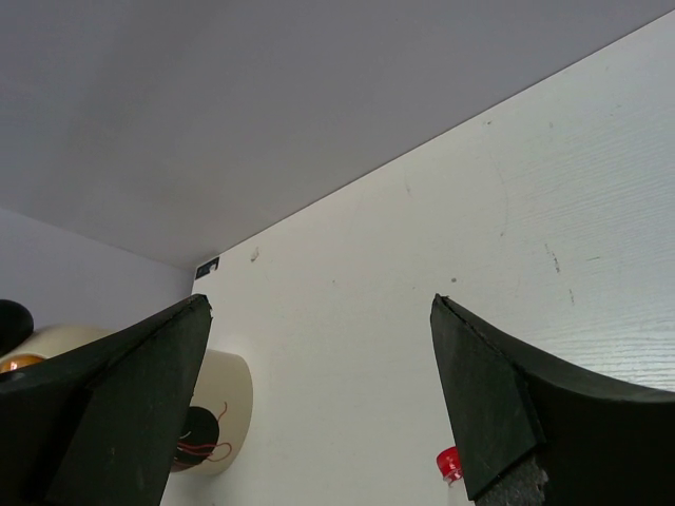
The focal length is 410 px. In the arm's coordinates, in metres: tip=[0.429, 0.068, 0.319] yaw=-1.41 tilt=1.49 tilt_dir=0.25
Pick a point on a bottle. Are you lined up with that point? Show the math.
Bottle: at (448, 459)
Spot straight below the gripper: (600, 421)
Gap right in the picture ≈ -0.117 m
Gap up in the picture ≈ -0.023 m
Picture right, in the arm's axes = (cos(yaw), sin(yaw)) = (cos(-1.41), sin(-1.41)) = (0.160, -0.987)
Picture up, in the arm's axes = (-sin(yaw), cos(yaw)) = (0.987, 0.160)
Move = gap right × picture right + gap up × picture up = -0.117 × (0.160, -0.987) + (-0.023) × (0.987, 0.160) = (-0.041, 0.112) m
Target = tip + move = (0.429, 0.068) + (-0.041, 0.112) = (0.388, 0.180) m
Length of the move = √((-0.041)² + 0.112²) = 0.119 m
Lined up (within 0.02 m)? 0.119 ≥ 0.02, so no
